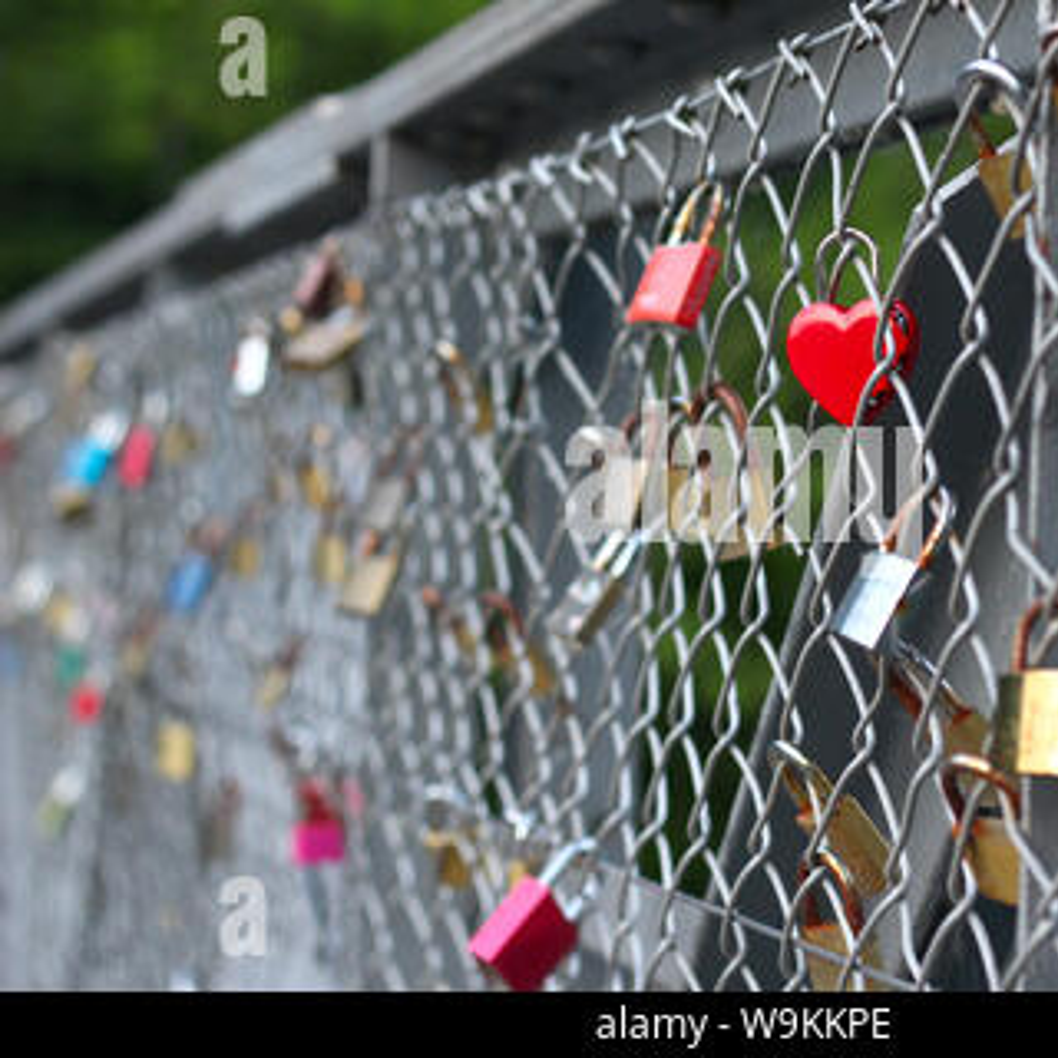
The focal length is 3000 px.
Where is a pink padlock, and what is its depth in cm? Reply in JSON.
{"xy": [530, 927], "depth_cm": 134.2}
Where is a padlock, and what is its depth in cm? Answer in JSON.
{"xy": [851, 338], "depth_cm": 110.1}
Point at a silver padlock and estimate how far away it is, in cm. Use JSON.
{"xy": [887, 576], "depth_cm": 104.6}
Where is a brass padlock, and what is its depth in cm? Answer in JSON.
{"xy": [1039, 702], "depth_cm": 98.1}
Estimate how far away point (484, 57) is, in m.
1.651
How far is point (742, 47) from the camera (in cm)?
145.5
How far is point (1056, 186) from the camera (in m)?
1.002
